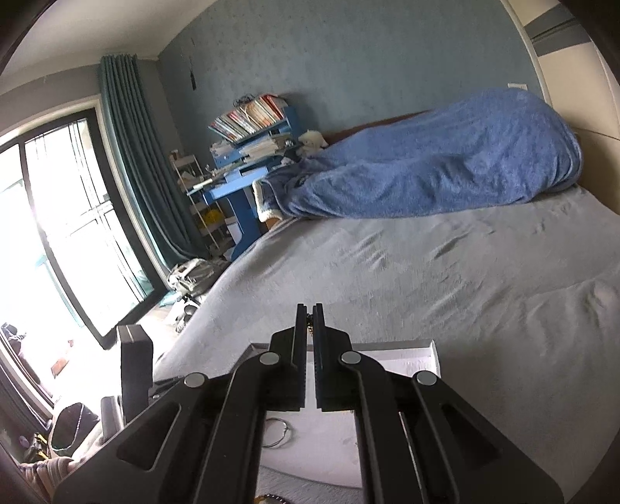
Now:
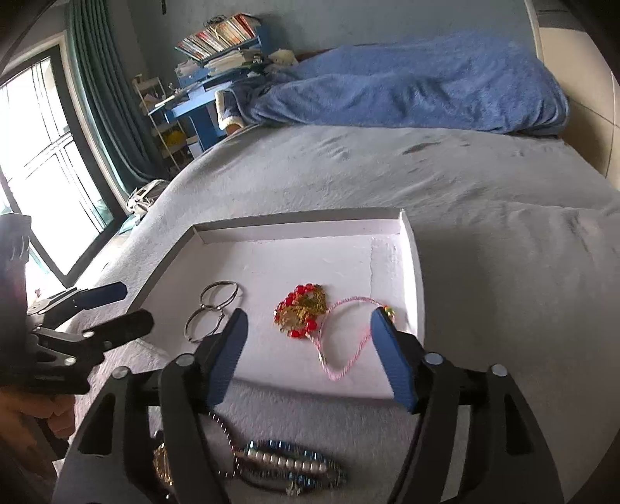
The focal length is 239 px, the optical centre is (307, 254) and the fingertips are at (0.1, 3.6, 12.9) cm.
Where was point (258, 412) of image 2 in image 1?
[316, 496]
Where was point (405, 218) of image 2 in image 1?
[434, 347]
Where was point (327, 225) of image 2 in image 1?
[370, 353]
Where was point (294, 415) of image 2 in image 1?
[343, 498]
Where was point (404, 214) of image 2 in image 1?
[434, 344]
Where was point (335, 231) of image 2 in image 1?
[377, 357]
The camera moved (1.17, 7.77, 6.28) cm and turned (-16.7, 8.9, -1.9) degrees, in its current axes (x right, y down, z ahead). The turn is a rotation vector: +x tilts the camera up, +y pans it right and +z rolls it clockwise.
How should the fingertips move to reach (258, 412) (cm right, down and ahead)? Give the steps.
Same point in image 1: (316, 496)
Lens distortion: too large to triangulate
Depth ≈ 15.2 cm
Right of the camera ≈ -3.8 cm
Down from the camera ≈ 12.2 cm
From the fingertips = (right, down, depth) − fingertips = (-3.8, 12.2, 15.2) − (0.1, 3.6, 12.9) = (-3.9, 8.6, 2.3) cm
Between the fingers? no
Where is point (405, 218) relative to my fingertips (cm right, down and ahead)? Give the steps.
Same point in image 1: (434, 347)
Lens distortion: too large to triangulate
Depth ≈ 22.3 cm
Right of the camera ≈ 9.8 cm
Down from the camera ≈ -3.6 cm
From the fingertips = (right, down, depth) − fingertips = (9.8, -3.6, 22.3) − (0.1, 3.6, 12.9) = (9.7, -7.2, 9.4) cm
Between the fingers? no
